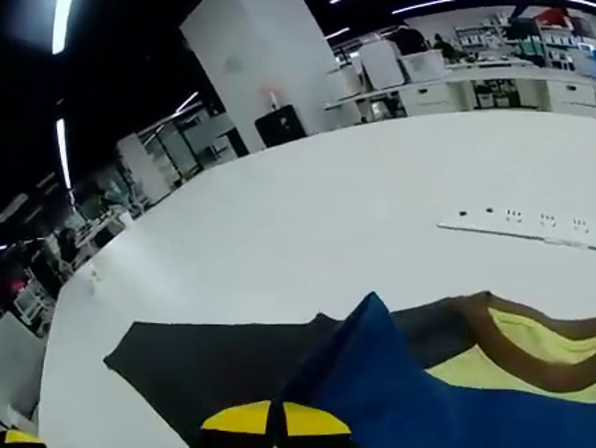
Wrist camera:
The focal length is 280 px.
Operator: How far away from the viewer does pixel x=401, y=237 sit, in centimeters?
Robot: 29 cm
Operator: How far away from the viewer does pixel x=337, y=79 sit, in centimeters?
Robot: 218 cm
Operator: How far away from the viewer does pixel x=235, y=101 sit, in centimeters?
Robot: 280 cm
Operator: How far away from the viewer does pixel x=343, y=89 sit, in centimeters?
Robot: 221 cm
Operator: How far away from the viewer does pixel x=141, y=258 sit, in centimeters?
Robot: 65 cm
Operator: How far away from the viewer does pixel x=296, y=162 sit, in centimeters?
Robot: 78 cm
